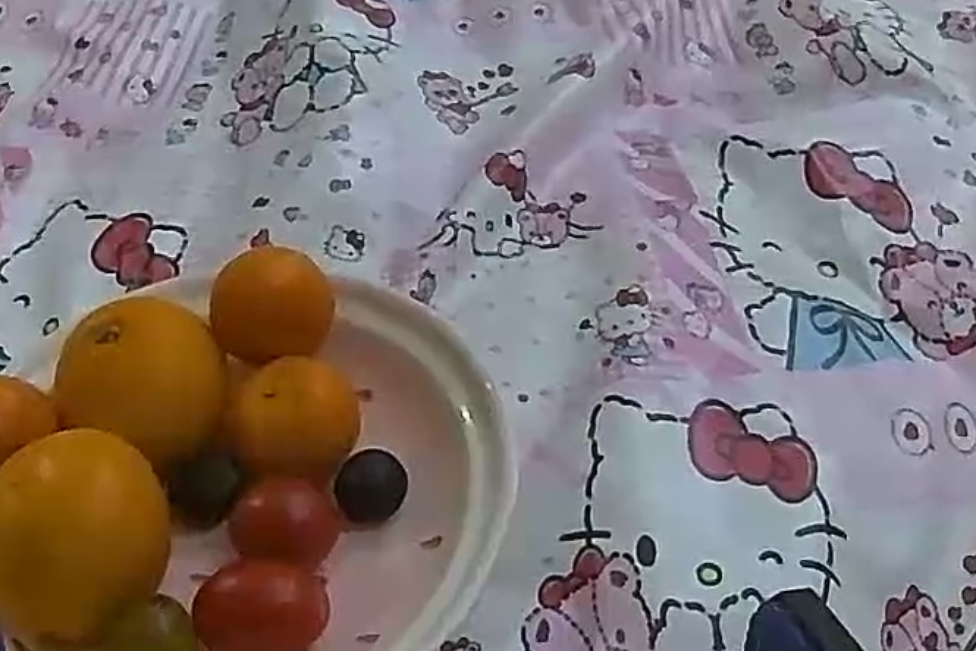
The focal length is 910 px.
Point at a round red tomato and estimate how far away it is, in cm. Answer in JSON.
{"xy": [259, 614], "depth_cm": 24.0}
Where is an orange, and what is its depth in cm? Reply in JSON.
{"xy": [71, 529], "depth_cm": 24.2}
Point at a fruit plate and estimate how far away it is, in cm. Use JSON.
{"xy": [405, 582], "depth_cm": 26.2}
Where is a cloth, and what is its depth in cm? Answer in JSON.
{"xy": [910, 244], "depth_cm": 32.1}
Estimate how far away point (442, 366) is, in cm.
30.5
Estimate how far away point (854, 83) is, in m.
0.388
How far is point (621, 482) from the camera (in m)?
0.268
